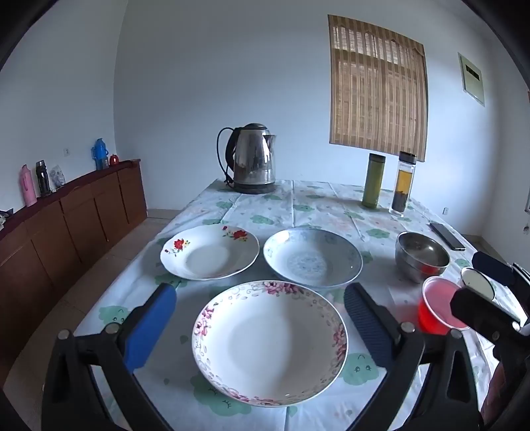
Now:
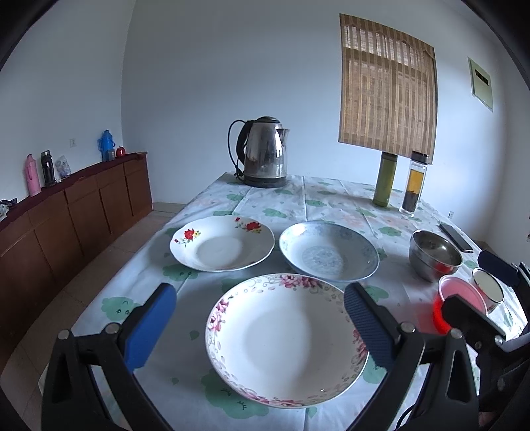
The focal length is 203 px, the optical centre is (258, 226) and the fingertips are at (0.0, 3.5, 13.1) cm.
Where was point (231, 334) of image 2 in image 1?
[216, 338]
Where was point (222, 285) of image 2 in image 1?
[210, 293]
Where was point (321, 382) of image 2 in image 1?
[300, 383]
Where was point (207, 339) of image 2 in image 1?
[193, 343]
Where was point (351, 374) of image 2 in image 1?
[329, 376]
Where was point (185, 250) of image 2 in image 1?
[175, 260]
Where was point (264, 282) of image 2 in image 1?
[248, 289]
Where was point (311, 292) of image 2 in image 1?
[293, 297]
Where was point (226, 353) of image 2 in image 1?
[212, 356]
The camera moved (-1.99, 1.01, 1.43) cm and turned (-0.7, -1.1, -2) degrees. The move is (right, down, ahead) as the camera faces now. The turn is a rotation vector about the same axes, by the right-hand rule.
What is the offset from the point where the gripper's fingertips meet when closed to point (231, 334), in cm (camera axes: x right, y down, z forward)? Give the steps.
In image 1: (216, 338)
Lens distortion: too large to triangulate
Depth by eye: about 20.0 cm
Right of the camera: about -3.1 cm
Down from the camera: about 11.9 cm
From the fingertips = (right, down, depth) - fingertips = (-3.1, 11.9, 20.0) - (0.0, 3.5, 13.1) = (-3.1, 8.4, 6.9) cm
Is that point where the fingertips would close? no
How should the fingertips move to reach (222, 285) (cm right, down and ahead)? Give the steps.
In image 1: (210, 293)
Lens distortion: too large to triangulate
Depth by eye: about 27.8 cm
Right of the camera: about -5.2 cm
Down from the camera: about 8.5 cm
From the fingertips = (right, down, depth) - fingertips = (-5.2, 8.5, 27.8) - (0.0, 3.5, 13.1) = (-5.2, 5.0, 14.7) cm
Is that point where the fingertips would close? no
